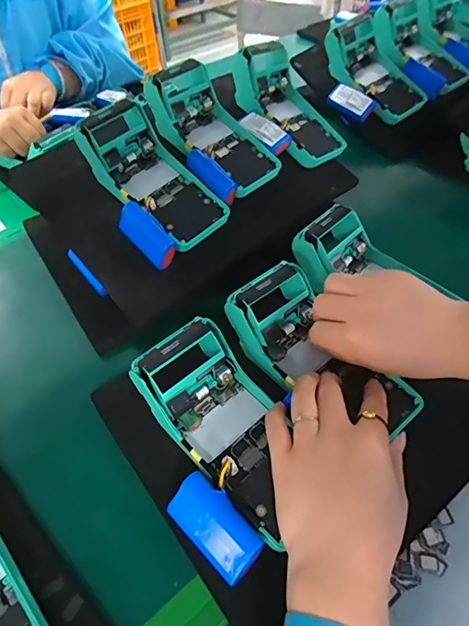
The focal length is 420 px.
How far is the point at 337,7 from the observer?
2088 millimetres

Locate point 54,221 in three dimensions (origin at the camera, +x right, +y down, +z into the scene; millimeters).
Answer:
(-192, -98, 452)

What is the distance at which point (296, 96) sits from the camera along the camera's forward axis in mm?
575

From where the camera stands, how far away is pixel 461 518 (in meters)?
0.32

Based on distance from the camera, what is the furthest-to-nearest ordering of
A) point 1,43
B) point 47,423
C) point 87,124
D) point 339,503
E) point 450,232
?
point 1,43, point 450,232, point 87,124, point 47,423, point 339,503

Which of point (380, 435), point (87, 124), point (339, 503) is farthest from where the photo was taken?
point (87, 124)

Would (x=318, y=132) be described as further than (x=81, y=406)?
Yes

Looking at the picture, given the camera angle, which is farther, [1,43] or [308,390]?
[1,43]

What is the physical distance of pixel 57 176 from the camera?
46.9 cm

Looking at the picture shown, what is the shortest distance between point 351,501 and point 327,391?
0.274 ft

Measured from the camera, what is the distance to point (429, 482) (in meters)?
0.32

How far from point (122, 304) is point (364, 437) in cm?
25.3

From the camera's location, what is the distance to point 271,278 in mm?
368

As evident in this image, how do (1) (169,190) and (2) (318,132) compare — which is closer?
(1) (169,190)

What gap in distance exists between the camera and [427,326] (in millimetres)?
293

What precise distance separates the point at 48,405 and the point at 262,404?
19.0 cm

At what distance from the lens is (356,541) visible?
0.24 metres

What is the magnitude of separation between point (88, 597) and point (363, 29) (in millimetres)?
784

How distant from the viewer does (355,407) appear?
1.065 feet

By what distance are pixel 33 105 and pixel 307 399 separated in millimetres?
613

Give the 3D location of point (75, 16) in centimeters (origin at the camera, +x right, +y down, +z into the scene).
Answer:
(-27.7, -51.5, 73.8)

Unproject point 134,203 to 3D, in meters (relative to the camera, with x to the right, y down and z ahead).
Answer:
(-0.101, -0.110, 0.429)

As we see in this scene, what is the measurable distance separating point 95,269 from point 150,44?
1.92 metres
